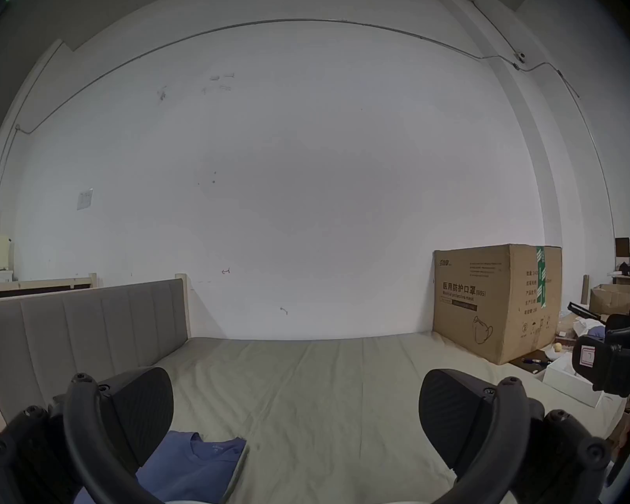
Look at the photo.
What is the distance between the camera and the spot at pixel 339,278?

approximately 123 centimetres

Tell me: the spot at pixel 168,253 or the spot at pixel 336,387, which is nearer the camera?

the spot at pixel 336,387

What is the depth value of the spot at pixel 276,133?

approximately 126 centimetres

What's the z-distance of the spot at pixel 207,195 from the camera?

approximately 122 centimetres

